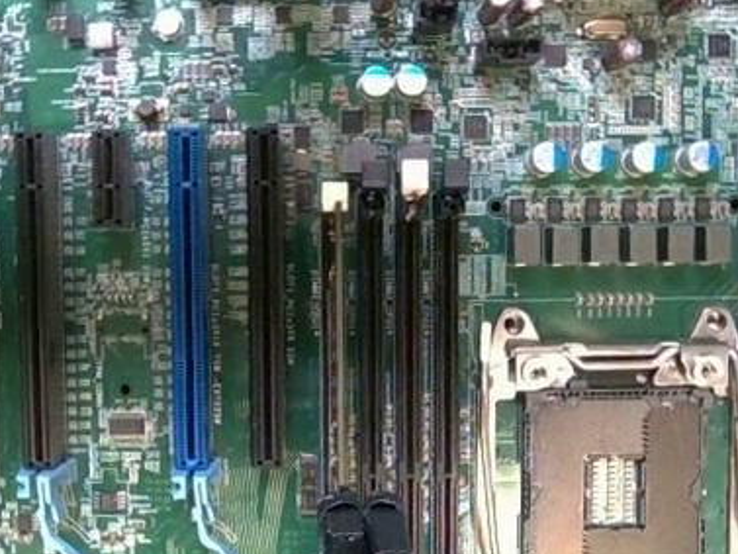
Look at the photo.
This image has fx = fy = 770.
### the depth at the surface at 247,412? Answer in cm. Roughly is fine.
Around 21 centimeters.

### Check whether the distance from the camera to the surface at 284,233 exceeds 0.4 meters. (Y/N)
N

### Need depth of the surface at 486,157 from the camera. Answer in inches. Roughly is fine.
8 inches.

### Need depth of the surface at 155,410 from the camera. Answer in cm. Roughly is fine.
About 21 centimeters from the camera.

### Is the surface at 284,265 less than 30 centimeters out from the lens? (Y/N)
Y

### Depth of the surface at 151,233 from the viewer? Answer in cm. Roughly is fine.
That's 21 centimeters.

